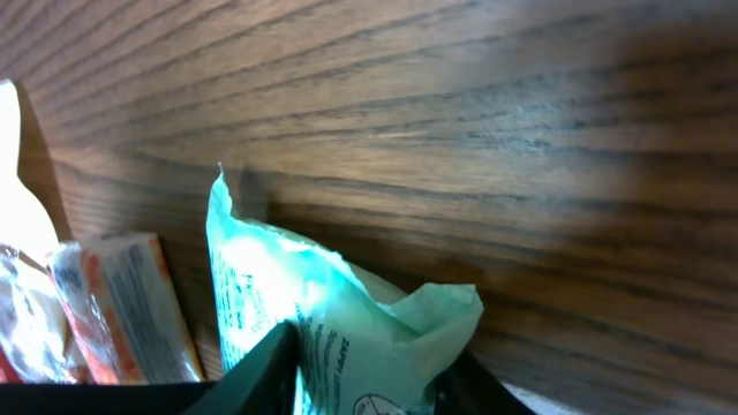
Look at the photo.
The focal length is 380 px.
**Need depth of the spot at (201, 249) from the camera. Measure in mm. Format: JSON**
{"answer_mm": 139}

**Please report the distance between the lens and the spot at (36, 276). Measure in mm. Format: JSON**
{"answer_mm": 196}

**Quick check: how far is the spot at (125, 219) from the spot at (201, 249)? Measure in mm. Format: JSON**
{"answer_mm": 50}

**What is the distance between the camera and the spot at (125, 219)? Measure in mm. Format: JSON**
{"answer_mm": 162}

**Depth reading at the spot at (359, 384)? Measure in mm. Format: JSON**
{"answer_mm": 74}

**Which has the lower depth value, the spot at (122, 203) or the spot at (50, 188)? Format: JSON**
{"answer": "spot at (122, 203)"}

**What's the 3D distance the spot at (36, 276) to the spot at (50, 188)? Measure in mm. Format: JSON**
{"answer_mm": 48}

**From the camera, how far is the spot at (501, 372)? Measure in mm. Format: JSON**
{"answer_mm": 90}

